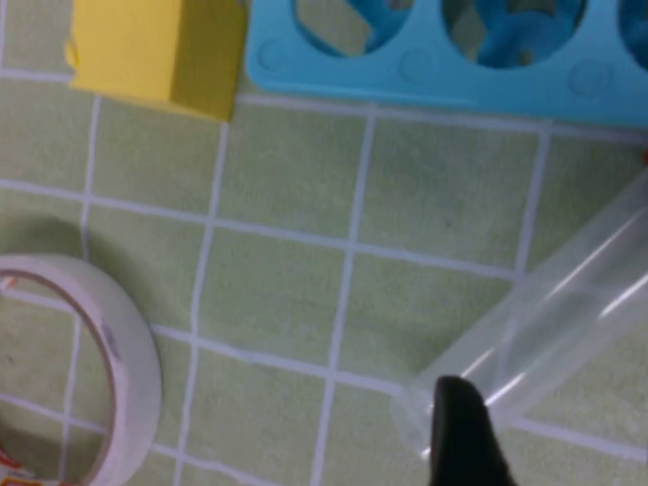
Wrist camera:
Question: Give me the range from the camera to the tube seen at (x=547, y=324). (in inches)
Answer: 6.5 inches

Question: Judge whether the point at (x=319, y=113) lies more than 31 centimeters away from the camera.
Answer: No

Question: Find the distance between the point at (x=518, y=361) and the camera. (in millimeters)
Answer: 168 millimeters

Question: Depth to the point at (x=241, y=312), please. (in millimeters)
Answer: 199 millimeters

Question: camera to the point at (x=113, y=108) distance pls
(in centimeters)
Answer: 21.1 centimeters

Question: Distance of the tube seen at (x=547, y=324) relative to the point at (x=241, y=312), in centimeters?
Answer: 9.3 centimeters

